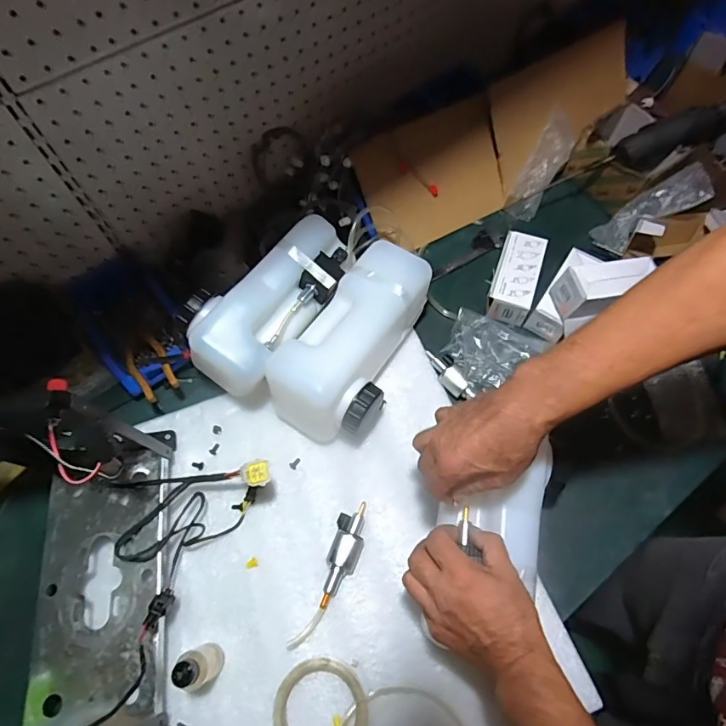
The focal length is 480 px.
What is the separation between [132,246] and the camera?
0.691 metres

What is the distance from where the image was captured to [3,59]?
1.477 ft

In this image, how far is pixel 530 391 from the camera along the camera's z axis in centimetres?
40.2

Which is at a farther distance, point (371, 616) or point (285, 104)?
point (285, 104)

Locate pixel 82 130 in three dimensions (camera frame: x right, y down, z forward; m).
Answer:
(-0.319, -0.264, 0.539)

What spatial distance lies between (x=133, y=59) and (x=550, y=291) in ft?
1.932

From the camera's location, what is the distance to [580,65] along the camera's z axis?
2.554ft

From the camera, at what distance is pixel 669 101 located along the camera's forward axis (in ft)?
2.851

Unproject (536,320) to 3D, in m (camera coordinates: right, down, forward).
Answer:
(0.256, -0.062, 0.699)

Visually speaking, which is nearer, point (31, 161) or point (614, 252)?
point (31, 161)

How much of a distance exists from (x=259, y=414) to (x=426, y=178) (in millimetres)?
444

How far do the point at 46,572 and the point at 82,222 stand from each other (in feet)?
1.408

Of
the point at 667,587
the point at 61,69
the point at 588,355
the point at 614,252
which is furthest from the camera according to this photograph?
the point at 614,252

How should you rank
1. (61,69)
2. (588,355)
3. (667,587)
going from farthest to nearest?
(667,587)
(61,69)
(588,355)

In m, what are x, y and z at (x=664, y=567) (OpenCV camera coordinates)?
(0.444, 0.301, 0.700)

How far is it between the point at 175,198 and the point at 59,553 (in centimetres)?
48.4

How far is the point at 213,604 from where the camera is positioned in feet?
1.852

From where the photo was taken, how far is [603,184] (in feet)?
2.571

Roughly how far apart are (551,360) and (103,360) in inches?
21.82

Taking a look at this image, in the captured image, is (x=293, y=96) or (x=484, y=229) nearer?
(x=293, y=96)

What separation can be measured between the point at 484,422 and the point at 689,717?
328 millimetres

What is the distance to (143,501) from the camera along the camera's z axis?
1.895 ft

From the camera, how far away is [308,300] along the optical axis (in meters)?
0.628
